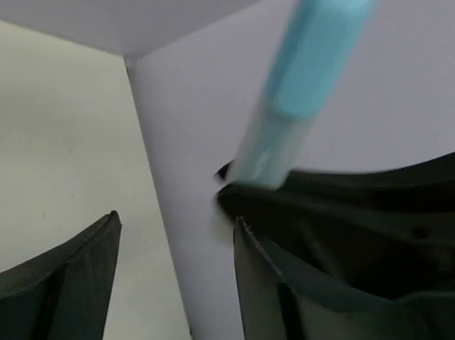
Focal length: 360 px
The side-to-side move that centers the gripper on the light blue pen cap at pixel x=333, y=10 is 5cm right.
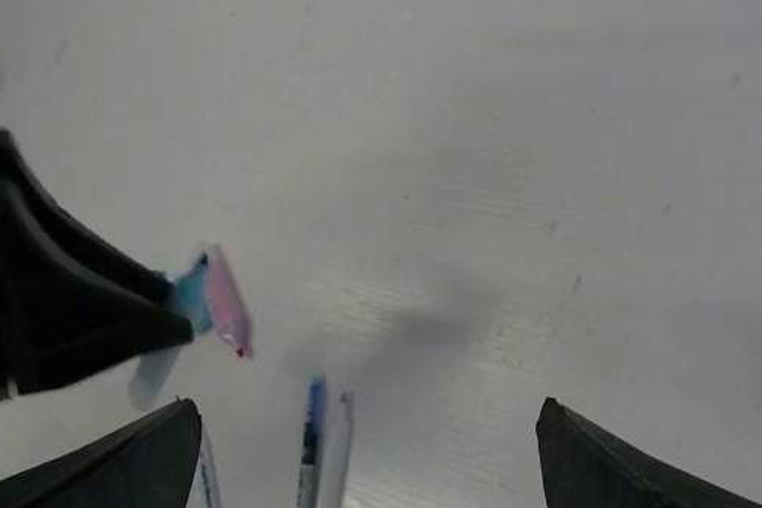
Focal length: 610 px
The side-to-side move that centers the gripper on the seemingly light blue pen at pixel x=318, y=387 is 4cm left.
